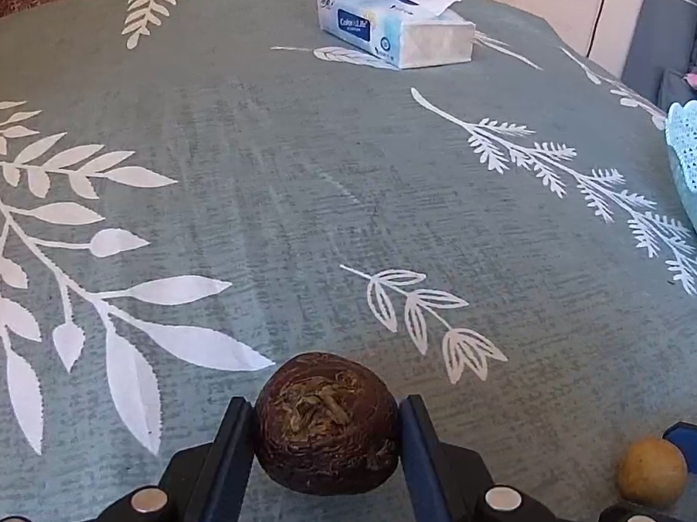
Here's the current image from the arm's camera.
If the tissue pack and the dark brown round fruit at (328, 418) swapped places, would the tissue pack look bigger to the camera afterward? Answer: yes
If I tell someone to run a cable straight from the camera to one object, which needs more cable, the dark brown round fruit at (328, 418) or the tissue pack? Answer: the tissue pack
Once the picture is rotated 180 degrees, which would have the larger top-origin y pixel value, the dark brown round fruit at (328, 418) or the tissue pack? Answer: the tissue pack
